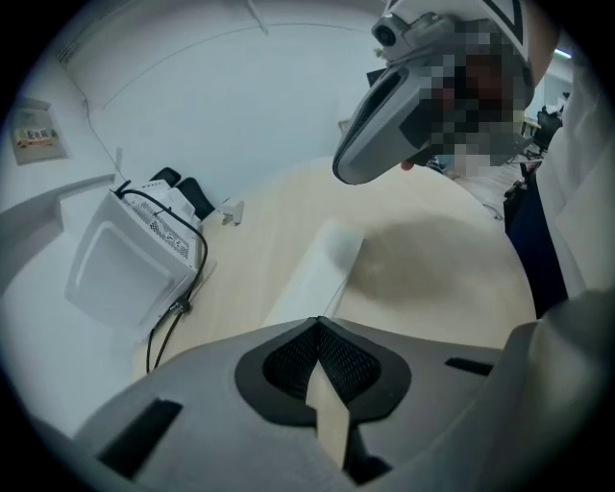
Q1. Distance of the spot at pixel (369, 267) from the lens?
1: 10.0 centimetres 2: 16.3 centimetres
A1. 2

Q2. The spot at pixel (258, 253) — depth?
1: 26.2 centimetres 2: 111.0 centimetres 3: 12.7 centimetres 4: 53.9 centimetres
A2. 1

Q3. Camera-to-spot at pixel (220, 230) range?
1: 78.1 centimetres 2: 42.1 centimetres
A3. 2

Q4. What's the spatial distance between the spot at pixel (369, 267) and the spot at pixel (220, 230)?
1: 44.9 centimetres 2: 70.3 centimetres 3: 110.2 centimetres
A4. 1

Q5. Give the 3D distance separating the spot at pixel (243, 316) and the spot at pixel (183, 206).
1: 24.8 centimetres 2: 41.7 centimetres
A5. 2

